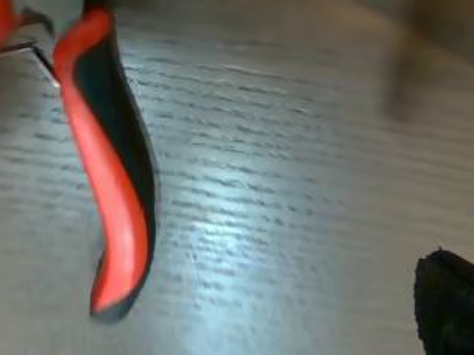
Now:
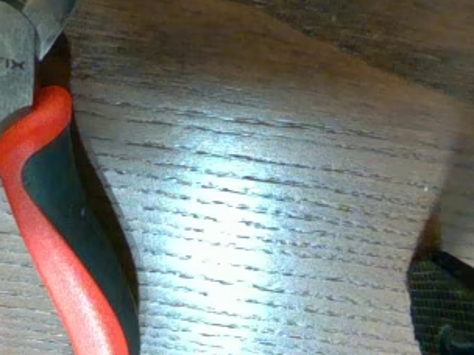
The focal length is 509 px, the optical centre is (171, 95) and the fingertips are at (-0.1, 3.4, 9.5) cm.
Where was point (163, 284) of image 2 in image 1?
[174, 185]
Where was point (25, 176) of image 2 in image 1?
[75, 71]
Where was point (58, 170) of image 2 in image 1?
[98, 71]
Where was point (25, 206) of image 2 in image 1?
[74, 98]
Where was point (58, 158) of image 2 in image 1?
[98, 62]
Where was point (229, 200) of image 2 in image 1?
[226, 107]
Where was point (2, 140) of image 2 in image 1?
[58, 43]
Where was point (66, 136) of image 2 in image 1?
[105, 45]
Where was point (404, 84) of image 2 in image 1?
[356, 10]
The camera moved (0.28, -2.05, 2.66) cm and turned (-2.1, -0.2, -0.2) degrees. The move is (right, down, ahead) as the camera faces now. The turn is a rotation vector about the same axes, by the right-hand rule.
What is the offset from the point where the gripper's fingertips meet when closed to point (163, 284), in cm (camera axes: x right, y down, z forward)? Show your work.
Same point in image 1: (174, 185)
Lens distortion: small
Without the rotation = (174, 185) rotated by (2.1, 0.2, 0.2) degrees = (175, 166)
Parallax in y = 166 - 284 = -118 px
Pixels from centre = 166 - 95 = 71 px
Depth = (focal length * move down - pixels from centre * move ahead) / parallax = (509 * (-2.05) - 71 * 2.66) / (-118) = (-1043.45 - 188.86) / (-118) = -1232.31 / (-118) = 10.4 cm
Right of the camera = (x - centre x) * depth / focal length = (163 - 171) * 10.4 / 509 = -0.2 cm
Down from the camera = (y - centre y) * depth / focal length = (284 - 95) * 10.4 / 509 = 3.9 cm
Offset = (right, down, depth) - fingertips = (-0.2, 3.9, 10.4) - (-0.1, 3.4, 9.5) = (-0.1, 0.5, 0.9) cm
Between the fingers? maybe
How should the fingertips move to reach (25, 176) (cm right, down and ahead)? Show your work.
Same point in image 1: (75, 71)
Lens distortion: small
Without the rotation = (75, 71) rotated by (2.1, 0.2, 0.2) degrees = (77, 52)
Parallax in y = 52 - 176 = -124 px
Pixels from centre = 52 - 95 = -43 px
Depth = (focal length * move down - pixels from centre * move ahead) / parallax = (509 * (-2.05) - (-43) * 2.66) / (-124) = (-1043.45 - (-114.38)) / (-124) = -929.07 / (-124) = 7.5 cm
Right of the camera = (x - centre x) * depth / focal length = (25 - 171) * 7.5 / 509 = -2.2 cm
Down from the camera = (y - centre y) * depth / focal length = (176 - 95) * 7.5 / 509 = 1.2 cm
Offset = (right, down, depth) - fingertips = (-2.2, 1.2, 7.5) - (-0.1, 3.4, 9.5) = (-2.1, -2.2, -2.0) cm
Between the fingers? no
